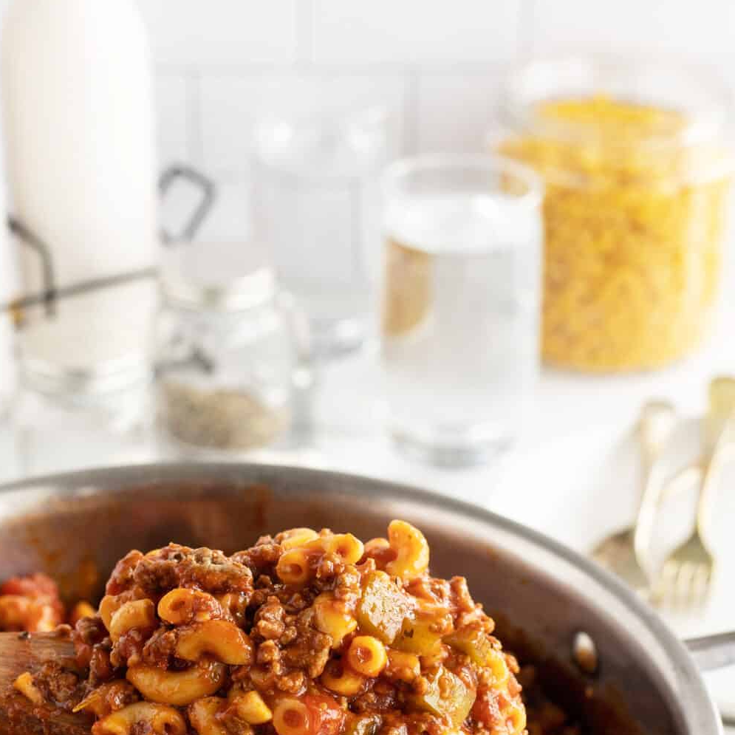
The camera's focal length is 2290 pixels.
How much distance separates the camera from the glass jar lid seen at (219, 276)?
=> 95 centimetres
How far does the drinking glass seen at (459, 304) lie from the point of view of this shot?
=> 93 centimetres
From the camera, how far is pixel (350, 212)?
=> 106 centimetres
